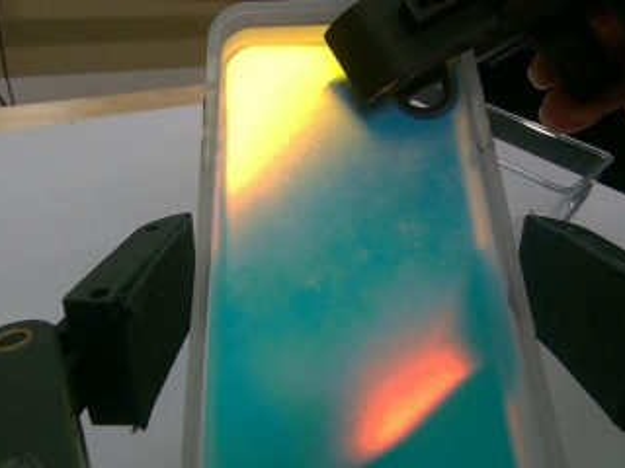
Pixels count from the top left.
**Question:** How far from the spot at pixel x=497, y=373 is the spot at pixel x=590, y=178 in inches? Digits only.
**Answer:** 9.9

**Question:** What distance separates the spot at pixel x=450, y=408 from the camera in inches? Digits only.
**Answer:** 3.1

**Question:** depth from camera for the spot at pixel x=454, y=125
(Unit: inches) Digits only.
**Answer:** 3.8

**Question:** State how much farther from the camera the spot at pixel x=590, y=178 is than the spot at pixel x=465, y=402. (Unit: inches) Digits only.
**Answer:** 7.7

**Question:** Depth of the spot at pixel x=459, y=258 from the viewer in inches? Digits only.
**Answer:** 3.4

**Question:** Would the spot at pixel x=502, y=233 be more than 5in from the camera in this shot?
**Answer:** no

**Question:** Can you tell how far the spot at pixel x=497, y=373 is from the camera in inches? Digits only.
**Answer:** 3.2

